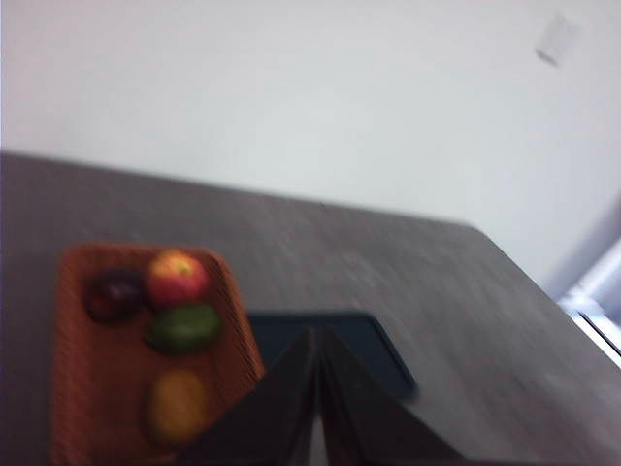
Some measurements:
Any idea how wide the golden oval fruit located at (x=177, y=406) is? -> 2.2 inches
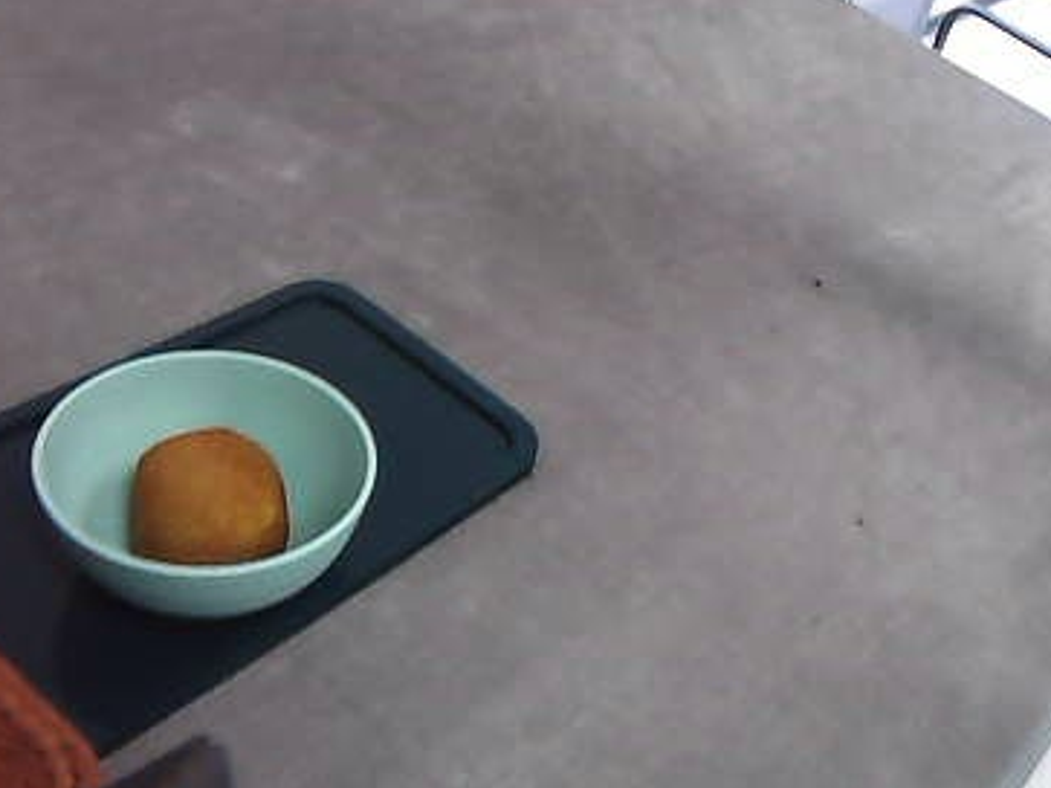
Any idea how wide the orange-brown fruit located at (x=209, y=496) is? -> 2.2 inches
